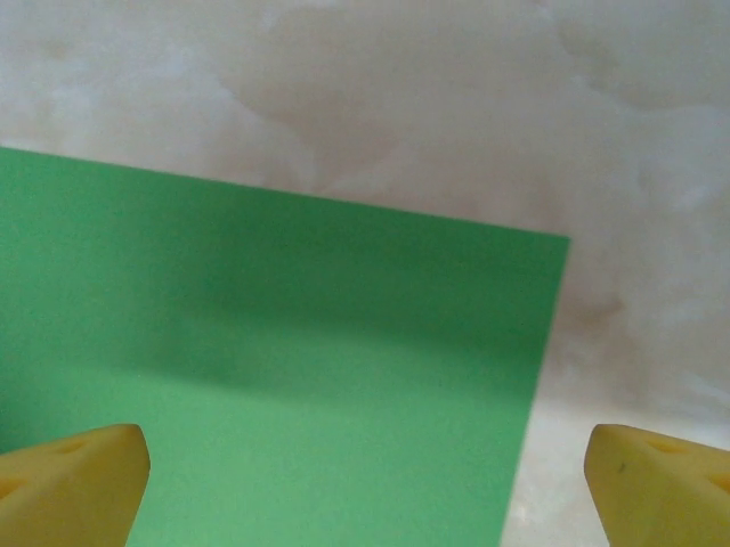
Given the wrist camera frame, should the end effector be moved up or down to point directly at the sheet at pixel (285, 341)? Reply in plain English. Up, as the camera sees it.
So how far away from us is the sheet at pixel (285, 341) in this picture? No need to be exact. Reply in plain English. It's 4 inches away.
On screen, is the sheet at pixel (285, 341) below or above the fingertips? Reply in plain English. The sheet at pixel (285, 341) appears above the fingertips in the 2D image.
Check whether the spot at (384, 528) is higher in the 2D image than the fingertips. No.
